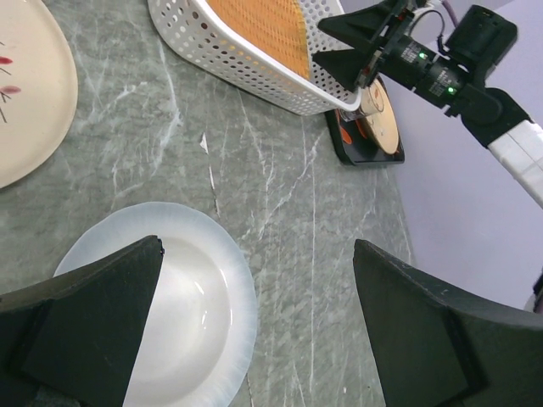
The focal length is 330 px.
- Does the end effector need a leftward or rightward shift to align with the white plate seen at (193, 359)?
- Hmm, left.
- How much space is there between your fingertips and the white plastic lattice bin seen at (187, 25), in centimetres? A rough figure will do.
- roughly 27 centimetres
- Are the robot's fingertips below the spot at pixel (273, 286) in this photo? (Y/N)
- N.
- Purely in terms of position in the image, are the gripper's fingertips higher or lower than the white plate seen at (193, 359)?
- In the image, the gripper's fingertips appear higher than the white plate seen at (193, 359).
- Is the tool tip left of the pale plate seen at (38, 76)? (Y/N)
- N
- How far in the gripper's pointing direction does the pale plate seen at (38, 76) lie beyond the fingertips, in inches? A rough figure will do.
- I'd say 6 inches.
